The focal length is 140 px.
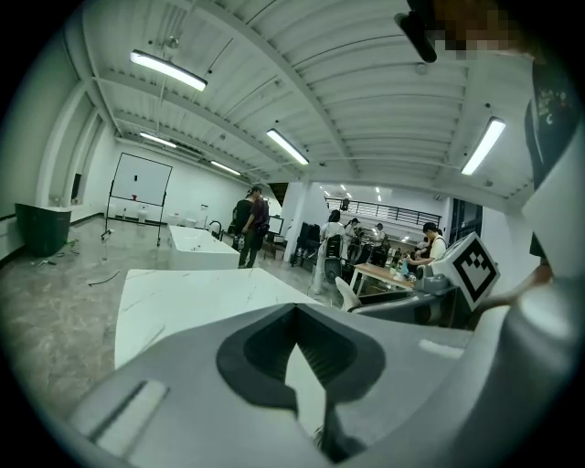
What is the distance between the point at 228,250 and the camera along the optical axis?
1.713 meters

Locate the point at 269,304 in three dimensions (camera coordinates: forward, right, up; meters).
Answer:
(0.510, -0.098, -0.280)

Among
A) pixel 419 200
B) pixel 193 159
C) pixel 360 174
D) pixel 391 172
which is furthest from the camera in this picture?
pixel 419 200

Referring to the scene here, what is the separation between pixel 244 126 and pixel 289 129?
39.83 inches

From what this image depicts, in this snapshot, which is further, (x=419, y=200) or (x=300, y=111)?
(x=419, y=200)

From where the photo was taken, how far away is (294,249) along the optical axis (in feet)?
13.767

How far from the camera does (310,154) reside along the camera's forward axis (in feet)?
10.098

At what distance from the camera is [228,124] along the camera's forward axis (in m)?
2.341

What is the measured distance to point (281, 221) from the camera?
12.218 feet

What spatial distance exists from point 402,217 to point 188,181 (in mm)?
8770

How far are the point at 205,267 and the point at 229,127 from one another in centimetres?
287.9

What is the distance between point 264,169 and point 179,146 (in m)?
2.974

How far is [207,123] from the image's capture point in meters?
2.372

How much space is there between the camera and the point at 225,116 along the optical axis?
2.120m

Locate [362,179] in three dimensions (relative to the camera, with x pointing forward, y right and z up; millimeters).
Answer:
(3097, 1703, 1371)

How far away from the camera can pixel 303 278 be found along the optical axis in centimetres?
319.2

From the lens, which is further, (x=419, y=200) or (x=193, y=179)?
(x=419, y=200)
